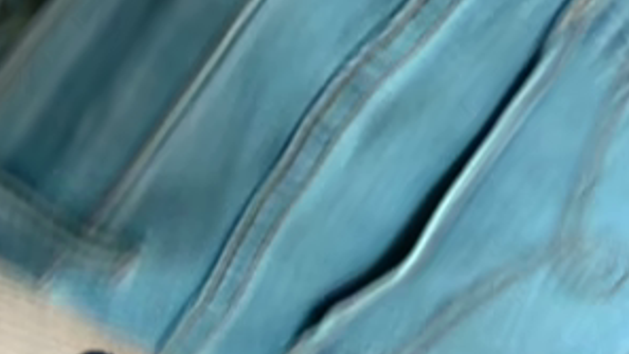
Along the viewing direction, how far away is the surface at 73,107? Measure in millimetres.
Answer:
192
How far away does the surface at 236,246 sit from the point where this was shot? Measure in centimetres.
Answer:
21.8
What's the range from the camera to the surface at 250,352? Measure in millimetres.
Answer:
233
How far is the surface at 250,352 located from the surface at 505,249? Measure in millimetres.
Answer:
94
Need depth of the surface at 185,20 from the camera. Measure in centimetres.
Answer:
19.0
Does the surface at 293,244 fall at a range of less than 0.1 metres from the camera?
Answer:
no
